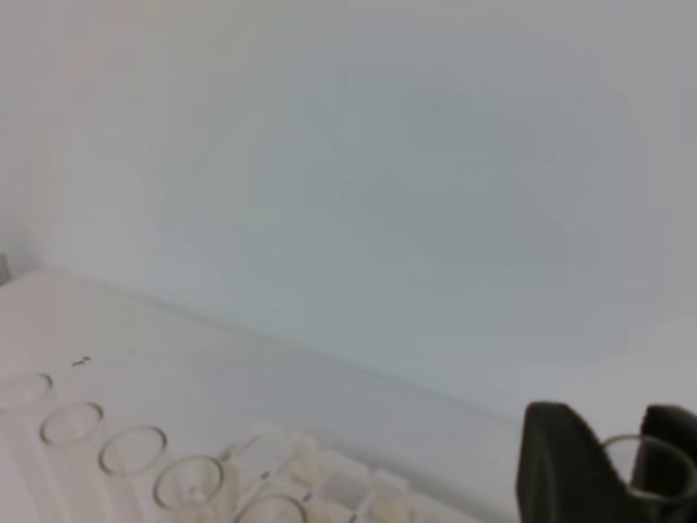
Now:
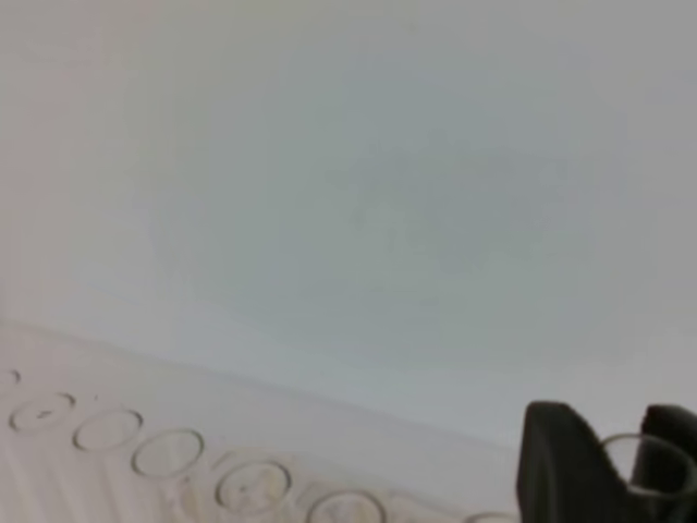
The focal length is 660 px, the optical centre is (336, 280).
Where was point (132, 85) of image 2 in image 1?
[169, 69]
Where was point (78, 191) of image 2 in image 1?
[118, 167]
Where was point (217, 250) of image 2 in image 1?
[247, 231]
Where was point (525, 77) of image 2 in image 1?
[555, 82]
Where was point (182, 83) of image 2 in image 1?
[217, 69]
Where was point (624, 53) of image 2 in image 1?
[656, 64]
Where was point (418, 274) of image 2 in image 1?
[440, 267]
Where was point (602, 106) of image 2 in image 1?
[631, 115]
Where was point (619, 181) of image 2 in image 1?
[644, 190]
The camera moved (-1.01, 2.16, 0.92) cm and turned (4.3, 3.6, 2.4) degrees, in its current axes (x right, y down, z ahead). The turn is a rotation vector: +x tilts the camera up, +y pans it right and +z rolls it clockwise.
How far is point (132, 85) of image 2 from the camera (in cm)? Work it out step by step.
In image 1: (169, 69)
Lens distortion: small
With the camera's turn undone = (169, 69) rotated by (-4.3, -3.6, -2.4) degrees = (120, 127)
Disparity in y = 127 - 85 = 42 px
Pixels from centre = 127 - 280 = -153 px
Depth = (focal length · move down - pixels from centre · move ahead) / disparity = (660 · 2.16 - (-153) · 0.92) / 42 = (1425.6 - (-140.76)) / 42 = 1566.36 / 42 = 37.3 cm
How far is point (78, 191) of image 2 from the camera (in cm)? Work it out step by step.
In image 1: (118, 167)
Lens distortion: small
With the camera's turn undone = (118, 167) rotated by (-4.3, -3.6, -2.4) degrees = (70, 226)
Disparity in y = 226 - 191 = 35 px
Pixels from centre = 226 - 280 = -54 px
Depth = (focal length · move down - pixels from centre · move ahead) / disparity = (660 · 2.16 - (-54) · 0.92) / 35 = (1425.6 - (-49.68)) / 35 = 1475.28 / 35 = 42.2 cm
